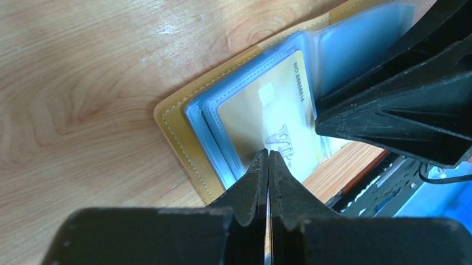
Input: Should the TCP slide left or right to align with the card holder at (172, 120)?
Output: Left
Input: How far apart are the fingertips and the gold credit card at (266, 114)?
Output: Approximately 0.9 in
